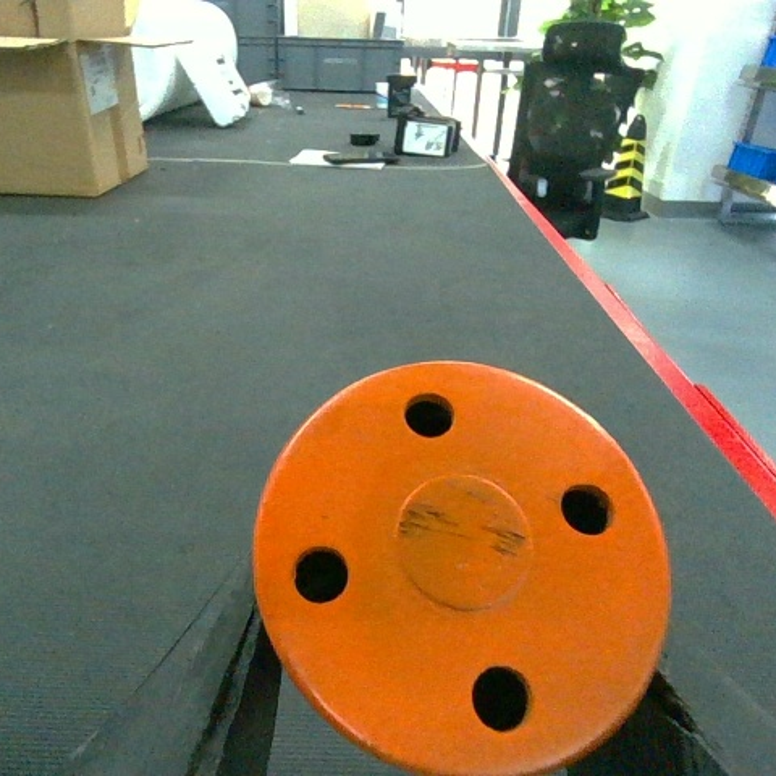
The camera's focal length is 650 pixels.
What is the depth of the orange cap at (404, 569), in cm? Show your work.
Actual span ≈ 4.4 cm
Endpoints: (254, 569), (668, 569)
Span in the image = 668 − 254 = 414 px
Distance from the camera = focal length × actual span ÷ span in the image = 650 × 4.4 ÷ 414 = 6.9 cm
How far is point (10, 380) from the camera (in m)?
0.58
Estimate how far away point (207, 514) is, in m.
0.43
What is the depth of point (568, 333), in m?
0.71
